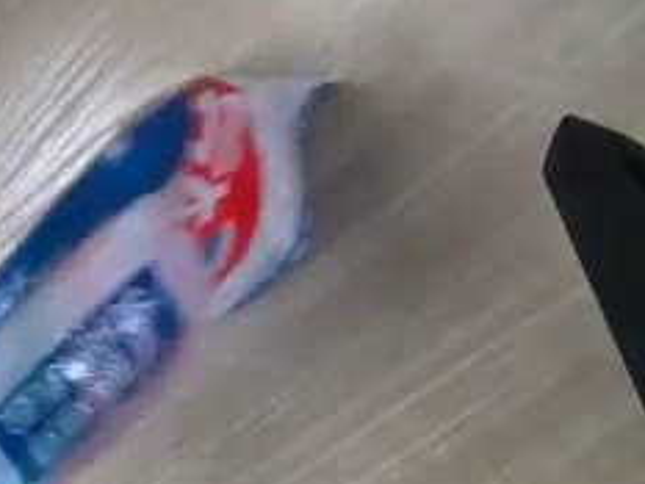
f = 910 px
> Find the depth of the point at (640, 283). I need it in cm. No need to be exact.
About 11 cm.
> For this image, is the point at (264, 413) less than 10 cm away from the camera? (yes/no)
No.
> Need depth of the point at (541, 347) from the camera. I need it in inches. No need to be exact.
About 11 in.
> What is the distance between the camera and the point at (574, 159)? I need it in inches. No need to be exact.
About 5 in.
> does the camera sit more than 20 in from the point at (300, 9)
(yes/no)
No.
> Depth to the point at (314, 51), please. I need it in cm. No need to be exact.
About 26 cm.
